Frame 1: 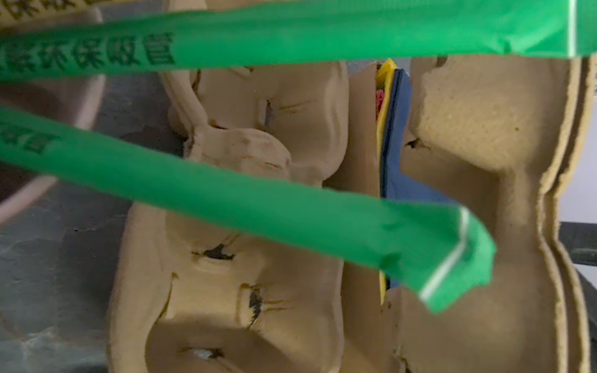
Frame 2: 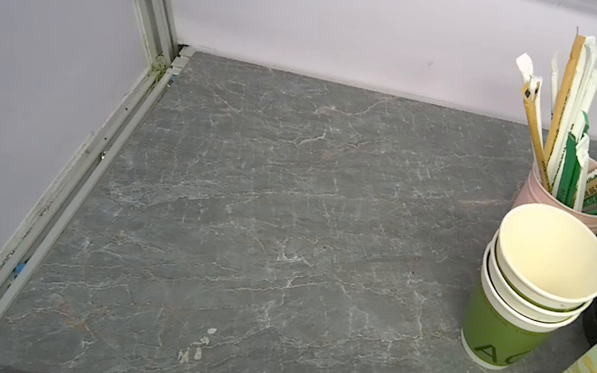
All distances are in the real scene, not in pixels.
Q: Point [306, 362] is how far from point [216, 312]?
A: 95 millimetres.
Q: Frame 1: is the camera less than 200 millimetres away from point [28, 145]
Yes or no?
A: Yes.
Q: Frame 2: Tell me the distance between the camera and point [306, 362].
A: 387 millimetres.
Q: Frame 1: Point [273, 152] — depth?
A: 213 millimetres.
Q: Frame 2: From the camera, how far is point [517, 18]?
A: 583 millimetres.
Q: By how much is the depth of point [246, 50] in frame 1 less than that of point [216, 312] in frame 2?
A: 333 millimetres.
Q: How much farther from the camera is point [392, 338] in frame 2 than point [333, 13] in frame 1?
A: 316 millimetres.
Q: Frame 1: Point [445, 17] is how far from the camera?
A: 75 millimetres.
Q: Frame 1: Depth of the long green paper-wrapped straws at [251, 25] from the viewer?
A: 89 millimetres.
